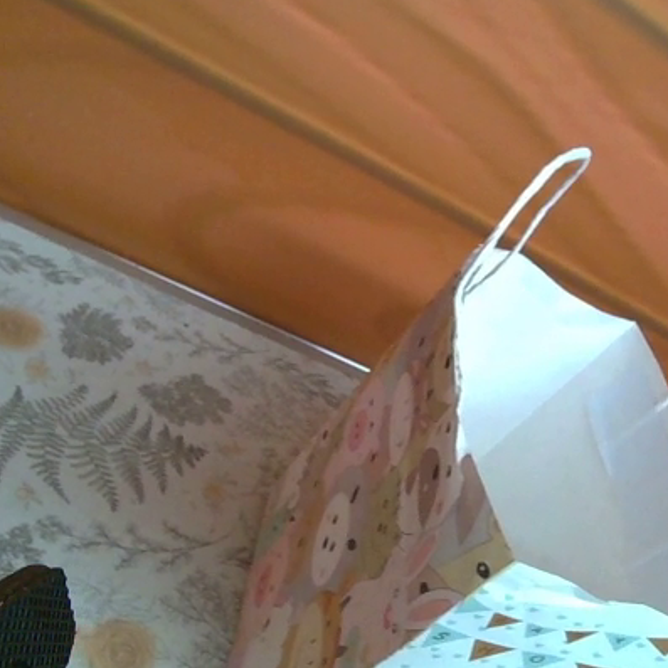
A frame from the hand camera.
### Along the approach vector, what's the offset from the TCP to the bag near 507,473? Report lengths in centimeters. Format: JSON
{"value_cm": 26.7}

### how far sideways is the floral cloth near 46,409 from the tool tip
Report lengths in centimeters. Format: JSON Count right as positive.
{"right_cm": -23.0}

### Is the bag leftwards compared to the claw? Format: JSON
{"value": false}

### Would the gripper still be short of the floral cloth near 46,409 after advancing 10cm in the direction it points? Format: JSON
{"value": true}

